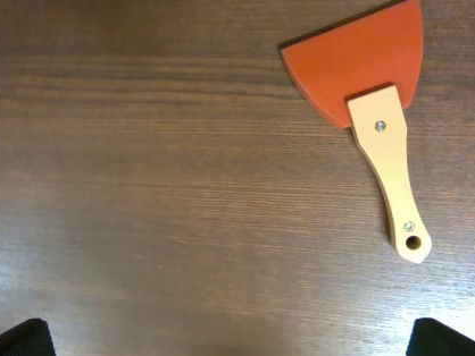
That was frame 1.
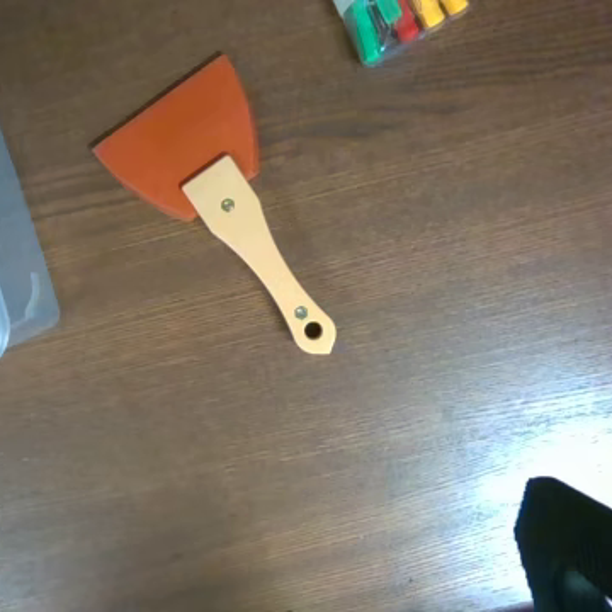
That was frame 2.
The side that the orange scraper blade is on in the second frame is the left.
